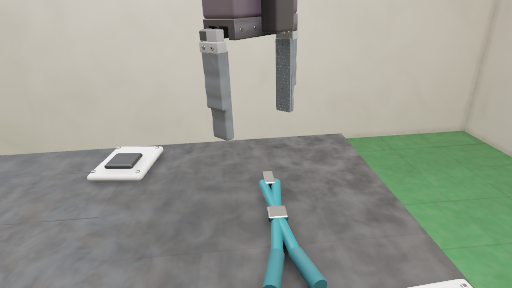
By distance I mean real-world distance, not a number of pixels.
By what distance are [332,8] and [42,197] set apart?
211.7 cm

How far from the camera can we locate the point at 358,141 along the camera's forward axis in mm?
2532

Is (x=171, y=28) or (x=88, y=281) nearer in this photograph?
(x=88, y=281)

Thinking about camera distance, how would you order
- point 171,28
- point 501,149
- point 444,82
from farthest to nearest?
1. point 444,82
2. point 501,149
3. point 171,28

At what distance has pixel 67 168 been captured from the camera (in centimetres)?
67.2

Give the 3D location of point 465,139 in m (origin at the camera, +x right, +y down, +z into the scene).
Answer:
(1.668, -0.036, 2.494)

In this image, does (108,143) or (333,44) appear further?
(108,143)

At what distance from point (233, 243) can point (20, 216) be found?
368mm

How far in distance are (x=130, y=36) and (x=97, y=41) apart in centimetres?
22.6

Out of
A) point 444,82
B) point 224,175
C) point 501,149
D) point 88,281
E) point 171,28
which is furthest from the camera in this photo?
point 444,82

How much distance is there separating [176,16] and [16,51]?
1.111 meters

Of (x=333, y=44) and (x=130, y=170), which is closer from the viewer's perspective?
(x=130, y=170)

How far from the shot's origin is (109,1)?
204.4cm

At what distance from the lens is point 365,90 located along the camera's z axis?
7.998ft

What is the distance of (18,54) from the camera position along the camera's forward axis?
213.1cm

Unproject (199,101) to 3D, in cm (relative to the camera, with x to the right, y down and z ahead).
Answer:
(-42.7, -32.1, 236.7)

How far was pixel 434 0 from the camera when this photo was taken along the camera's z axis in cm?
220.5

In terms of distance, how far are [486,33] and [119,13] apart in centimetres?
263.2

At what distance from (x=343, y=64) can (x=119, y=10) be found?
1604 millimetres

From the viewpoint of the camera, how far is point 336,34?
2.246m

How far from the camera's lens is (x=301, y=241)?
1.457ft

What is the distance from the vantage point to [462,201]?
1.755 m

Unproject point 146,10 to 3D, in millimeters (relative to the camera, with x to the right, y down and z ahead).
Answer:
(-728, -888, 2084)
